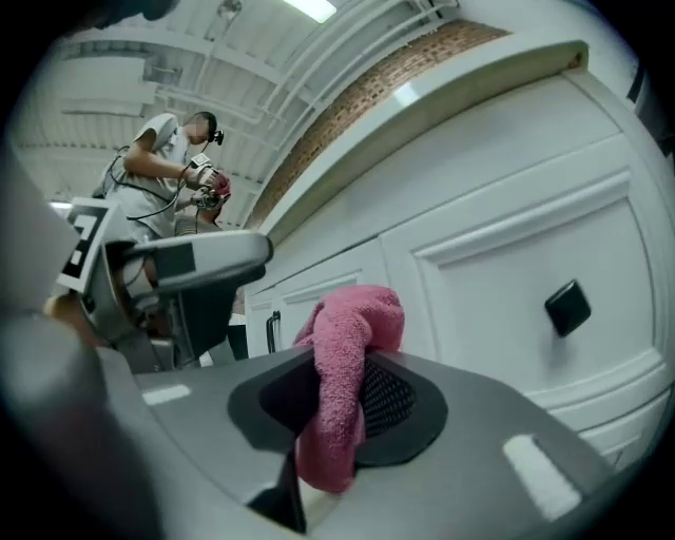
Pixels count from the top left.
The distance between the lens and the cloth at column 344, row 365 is 8.2 centimeters.
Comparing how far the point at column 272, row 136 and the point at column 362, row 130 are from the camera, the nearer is the point at column 362, row 130.
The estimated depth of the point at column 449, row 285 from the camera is 11.7 centimeters.
